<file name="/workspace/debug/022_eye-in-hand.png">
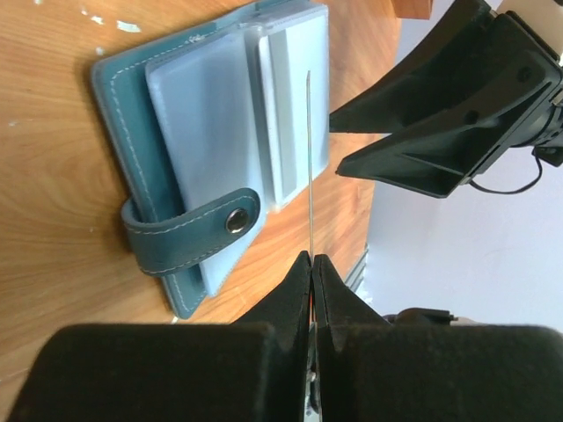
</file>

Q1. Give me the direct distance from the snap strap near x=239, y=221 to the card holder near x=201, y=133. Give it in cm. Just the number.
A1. 3.7

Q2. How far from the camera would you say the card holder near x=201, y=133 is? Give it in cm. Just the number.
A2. 14.0

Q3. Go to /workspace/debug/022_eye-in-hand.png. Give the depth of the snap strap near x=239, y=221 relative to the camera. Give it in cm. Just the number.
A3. 12.7

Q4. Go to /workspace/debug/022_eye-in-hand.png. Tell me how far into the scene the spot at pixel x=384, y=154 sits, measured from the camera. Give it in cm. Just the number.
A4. 22.6

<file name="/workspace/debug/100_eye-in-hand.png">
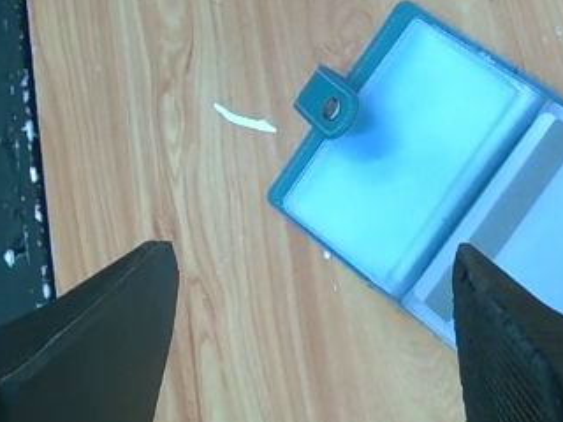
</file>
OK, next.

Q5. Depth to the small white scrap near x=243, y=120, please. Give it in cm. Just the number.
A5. 34.2

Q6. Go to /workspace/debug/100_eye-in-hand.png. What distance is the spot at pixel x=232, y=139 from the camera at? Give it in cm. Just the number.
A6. 34.3

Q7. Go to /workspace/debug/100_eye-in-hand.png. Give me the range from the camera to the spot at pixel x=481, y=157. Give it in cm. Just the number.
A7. 28.7

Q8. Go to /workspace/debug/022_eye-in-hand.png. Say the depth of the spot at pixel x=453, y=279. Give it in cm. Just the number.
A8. 70.5

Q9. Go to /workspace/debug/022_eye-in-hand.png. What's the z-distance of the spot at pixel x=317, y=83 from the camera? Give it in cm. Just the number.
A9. 21.0

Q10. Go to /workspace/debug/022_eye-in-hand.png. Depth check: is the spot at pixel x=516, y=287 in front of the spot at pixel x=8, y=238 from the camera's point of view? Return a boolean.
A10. False

